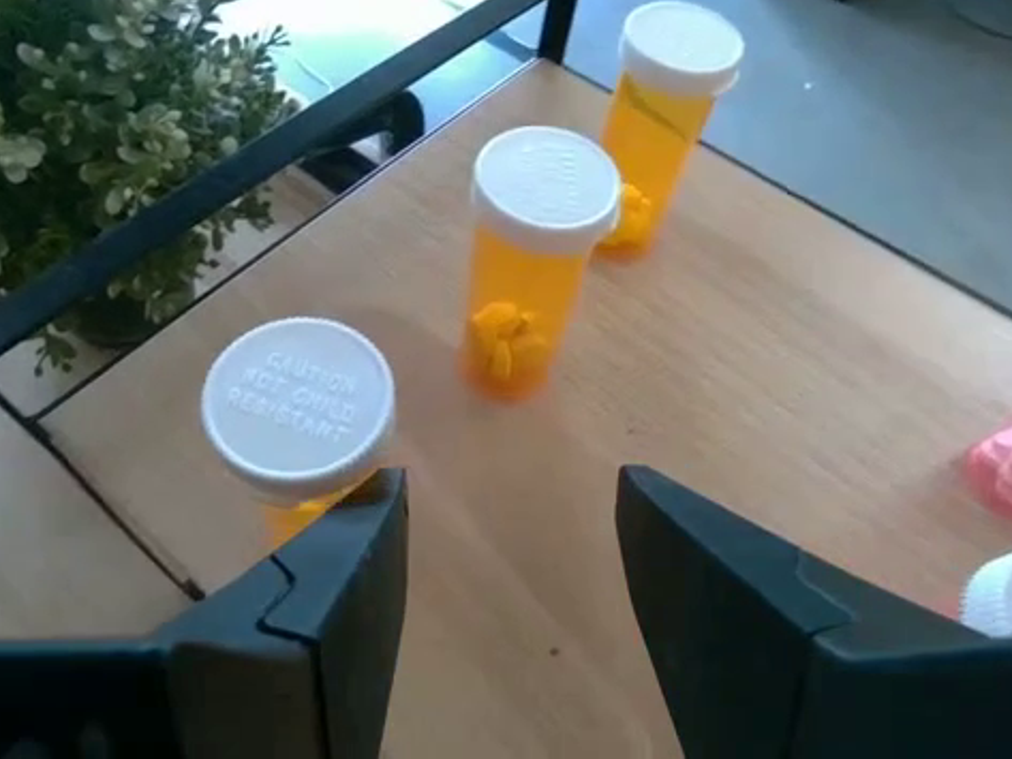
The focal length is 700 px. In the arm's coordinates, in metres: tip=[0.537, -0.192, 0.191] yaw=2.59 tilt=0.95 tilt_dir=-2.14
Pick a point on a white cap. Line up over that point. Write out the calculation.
White cap: pixel (300, 377)
Spot straight below the gripper: (502, 580)
Offset right in the picture ≈ -0.034 m
Offset up in the picture ≈ 0.007 m
Picture right, in the arm's axes = (cos(yaw), sin(yaw)) = (cos(2.59), sin(2.59)) = (-0.852, 0.524)
Picture up, in the arm's axes = (-sin(yaw), cos(yaw)) = (-0.524, -0.852)
Move = offset right × picture right + offset up × picture up = -0.034 × (-0.852, 0.524) + 0.007 × (-0.524, -0.852) = (0.025, -0.024) m
New position = tip + move = (0.537, -0.192) + (0.025, -0.024) = (0.562, -0.216) m
Length of the move = √(0.025² + (-0.024)²) = 0.035 m
Lined up before moving (within 0.02 m)? 0.035 ≥ 0.02, so no
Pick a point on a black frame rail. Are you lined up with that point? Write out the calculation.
Black frame rail: pixel (351, 107)
Spot straight below the gripper: (502, 580)
Offset right in the picture ≈ -0.038 m
Offset up in the picture ≈ 0.106 m
Picture right, in the arm's axes = (cos(yaw), sin(yaw)) = (cos(2.59), sin(2.59)) = (-0.852, 0.524)
Picture up, in the arm's axes = (-sin(yaw), cos(yaw)) = (-0.524, -0.852)
Move = offset right × picture right + offset up × picture up = -0.038 × (-0.852, 0.524) + 0.106 × (-0.524, -0.852) = (-0.023, -0.110) m
New position = tip + move = (0.537, -0.192) + (-0.023, -0.110) = (0.514, -0.302) m
Length of the move = √((-0.023)² + (-0.110)²) = 0.112 m
Lined up (within 0.02 m)? 0.112 ≥ 0.02, so no
